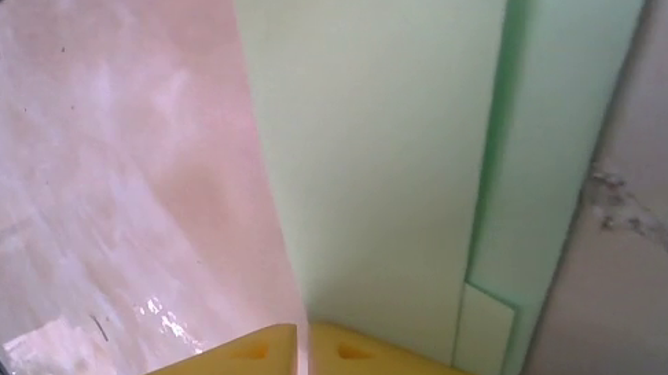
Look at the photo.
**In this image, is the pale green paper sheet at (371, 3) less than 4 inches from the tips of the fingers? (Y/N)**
Y

